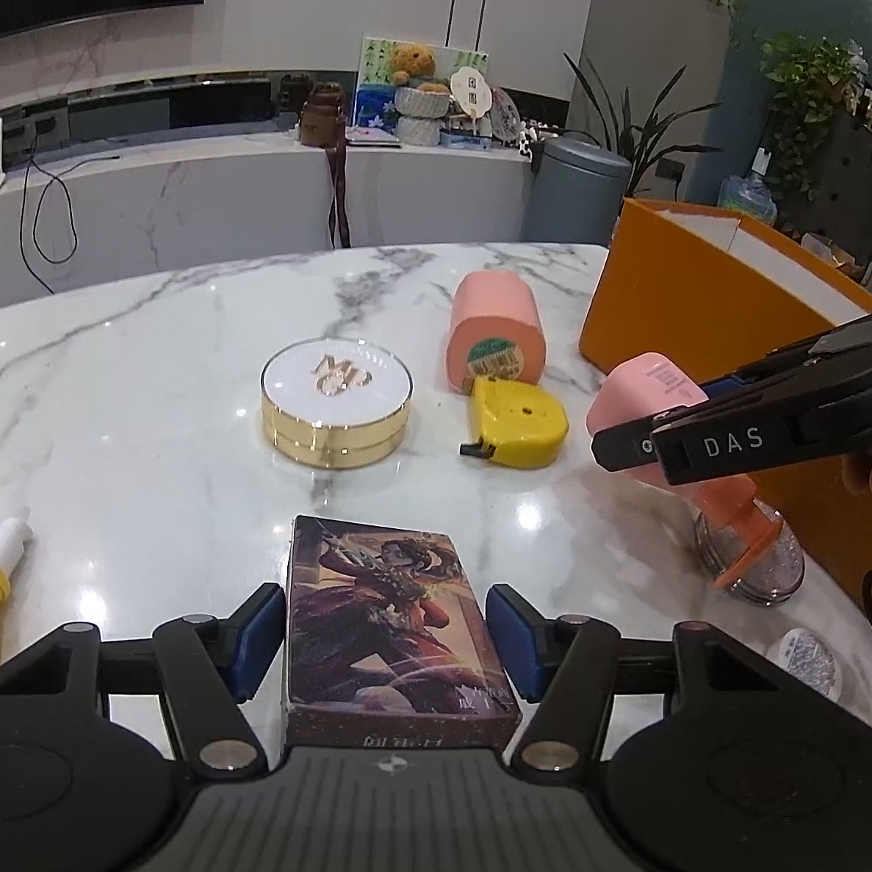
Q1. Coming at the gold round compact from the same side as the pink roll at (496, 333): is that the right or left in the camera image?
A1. Right

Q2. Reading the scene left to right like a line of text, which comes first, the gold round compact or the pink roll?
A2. The gold round compact

